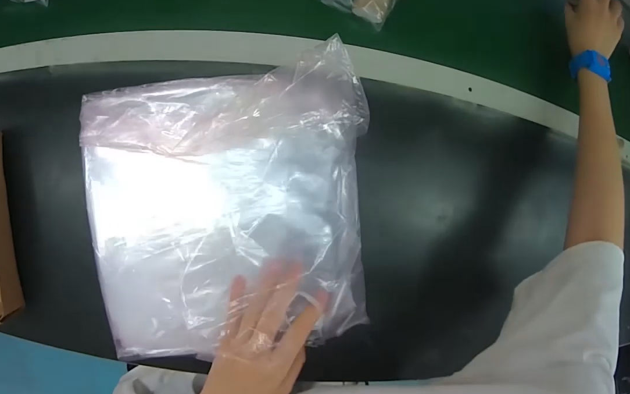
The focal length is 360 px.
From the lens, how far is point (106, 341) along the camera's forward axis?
297 millimetres

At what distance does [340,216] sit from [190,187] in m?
0.14

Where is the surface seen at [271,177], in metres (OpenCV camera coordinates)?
(-0.038, -0.017, 0.317)

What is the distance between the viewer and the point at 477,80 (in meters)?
0.35

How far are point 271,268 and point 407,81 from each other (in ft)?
0.75

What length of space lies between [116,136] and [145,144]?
0.096 ft

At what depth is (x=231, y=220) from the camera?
1.016 ft

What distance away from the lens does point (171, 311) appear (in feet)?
0.99

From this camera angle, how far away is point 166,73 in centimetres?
29.7

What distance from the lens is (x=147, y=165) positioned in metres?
0.29

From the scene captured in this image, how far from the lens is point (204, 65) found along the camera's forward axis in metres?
0.30

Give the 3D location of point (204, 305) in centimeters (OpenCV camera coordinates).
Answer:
(-10.2, 10.0, 31.0)

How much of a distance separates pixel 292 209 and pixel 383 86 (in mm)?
152

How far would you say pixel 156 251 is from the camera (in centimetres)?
29.6

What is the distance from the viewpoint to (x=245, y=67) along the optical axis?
30.9 centimetres

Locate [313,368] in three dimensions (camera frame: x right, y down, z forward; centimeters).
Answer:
(0.2, 17.8, 34.3)
